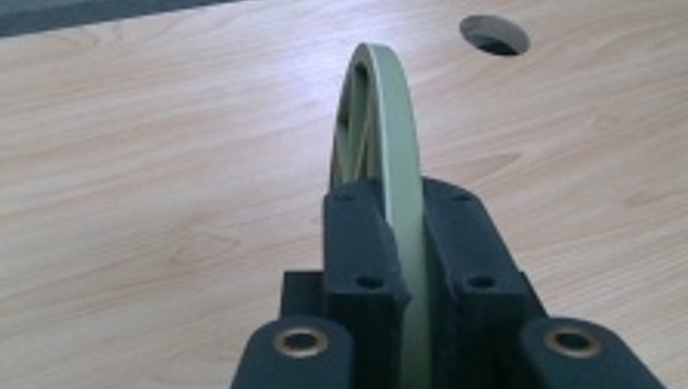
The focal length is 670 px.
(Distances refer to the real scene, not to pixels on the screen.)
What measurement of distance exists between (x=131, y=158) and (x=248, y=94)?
8.1 cm

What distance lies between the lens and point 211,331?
0.905 feet

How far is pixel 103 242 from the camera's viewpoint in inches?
11.72

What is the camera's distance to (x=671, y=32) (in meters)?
0.51

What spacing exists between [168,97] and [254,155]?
0.211 ft

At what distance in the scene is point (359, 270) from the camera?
0.277ft

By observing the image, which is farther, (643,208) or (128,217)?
(643,208)

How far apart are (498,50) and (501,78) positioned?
0.03 m

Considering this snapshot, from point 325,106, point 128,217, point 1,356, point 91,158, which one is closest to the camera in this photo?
point 1,356

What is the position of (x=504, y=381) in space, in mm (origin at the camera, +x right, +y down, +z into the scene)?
(19, 22, 79)

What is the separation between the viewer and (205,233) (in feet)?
1.02

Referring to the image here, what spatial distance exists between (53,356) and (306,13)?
10.95 inches

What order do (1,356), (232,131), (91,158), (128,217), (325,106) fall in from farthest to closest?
(325,106) > (232,131) > (91,158) > (128,217) > (1,356)

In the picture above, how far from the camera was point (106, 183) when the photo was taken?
32.1 centimetres

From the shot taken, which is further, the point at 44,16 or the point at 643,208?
the point at 44,16

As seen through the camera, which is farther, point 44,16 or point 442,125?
point 44,16

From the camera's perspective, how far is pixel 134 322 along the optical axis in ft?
0.89

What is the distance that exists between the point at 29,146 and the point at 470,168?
0.23 m

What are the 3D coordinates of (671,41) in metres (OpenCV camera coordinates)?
(0.240, -0.112, 0.497)

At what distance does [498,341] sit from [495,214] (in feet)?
0.90

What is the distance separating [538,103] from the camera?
41.9cm

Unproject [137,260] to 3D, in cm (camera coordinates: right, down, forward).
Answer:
(-9.2, 2.9, 29.4)

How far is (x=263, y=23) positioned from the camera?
0.43m
